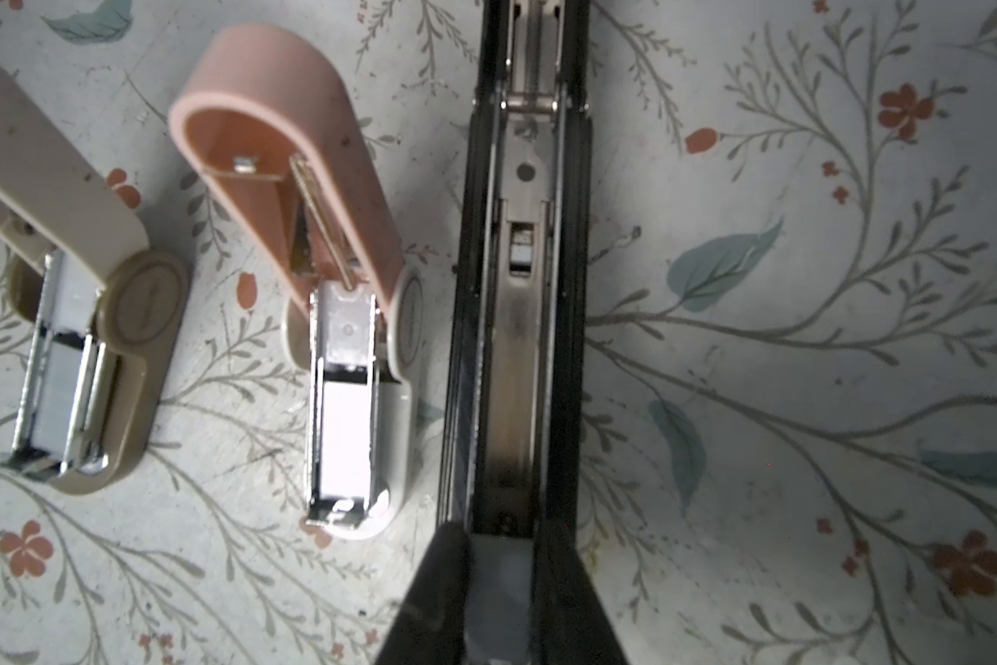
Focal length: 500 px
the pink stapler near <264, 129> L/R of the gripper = Left
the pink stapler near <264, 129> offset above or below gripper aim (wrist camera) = 7.1 cm up
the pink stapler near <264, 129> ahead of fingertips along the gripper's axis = 1.3 cm
